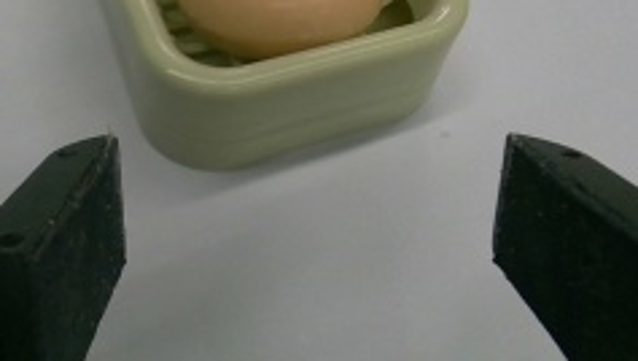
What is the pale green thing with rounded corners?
A soap dish

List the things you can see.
Soap dish, bar of soap, two gripper fingers, white surface

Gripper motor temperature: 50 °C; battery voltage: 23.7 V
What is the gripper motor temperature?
The gripper motor temperature is 50 °C.

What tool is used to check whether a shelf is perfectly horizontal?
A spirit level

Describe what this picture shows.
A dish holding a rounded, orange-tan bar of soap sits on a white surface, with the two dark fingers of an open gripper in front of it.

camera to the soap dish seen at <310, 92> longer than camera to point <4, 303>?
Yes

